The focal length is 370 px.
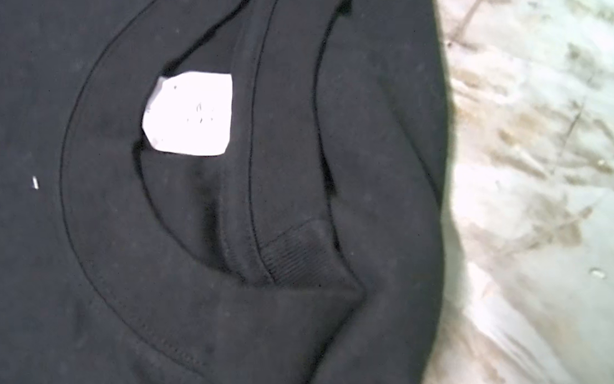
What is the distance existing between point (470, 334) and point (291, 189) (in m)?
0.07

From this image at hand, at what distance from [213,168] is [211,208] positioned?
0.046 ft

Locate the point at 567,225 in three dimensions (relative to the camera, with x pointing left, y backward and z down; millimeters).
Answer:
(-80, -121, 10)

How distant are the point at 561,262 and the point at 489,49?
0.265 feet

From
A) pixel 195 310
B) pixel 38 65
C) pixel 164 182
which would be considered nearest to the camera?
pixel 195 310

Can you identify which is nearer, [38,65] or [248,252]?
[248,252]

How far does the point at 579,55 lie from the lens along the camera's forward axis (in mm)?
151

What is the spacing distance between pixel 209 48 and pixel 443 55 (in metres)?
0.09

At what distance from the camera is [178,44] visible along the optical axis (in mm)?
146

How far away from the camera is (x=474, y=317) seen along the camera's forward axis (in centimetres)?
11.0

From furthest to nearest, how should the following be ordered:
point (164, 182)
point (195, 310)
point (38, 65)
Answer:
point (38, 65) > point (164, 182) > point (195, 310)

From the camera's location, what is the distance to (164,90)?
0.451 ft

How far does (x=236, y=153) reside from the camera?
12.2cm

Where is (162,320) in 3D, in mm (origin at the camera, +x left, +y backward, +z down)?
(41, -99, 34)

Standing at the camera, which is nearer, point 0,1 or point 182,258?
point 182,258

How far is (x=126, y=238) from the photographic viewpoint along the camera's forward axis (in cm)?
11.0

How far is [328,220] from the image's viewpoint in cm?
11.0

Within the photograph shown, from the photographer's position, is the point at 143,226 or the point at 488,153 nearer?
the point at 143,226

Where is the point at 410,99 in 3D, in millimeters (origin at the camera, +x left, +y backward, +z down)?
(-34, -134, -28)

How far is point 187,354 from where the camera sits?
0.09 meters

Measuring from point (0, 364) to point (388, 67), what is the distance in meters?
0.15

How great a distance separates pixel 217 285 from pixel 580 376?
4.01 inches

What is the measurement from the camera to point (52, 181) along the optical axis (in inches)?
4.75
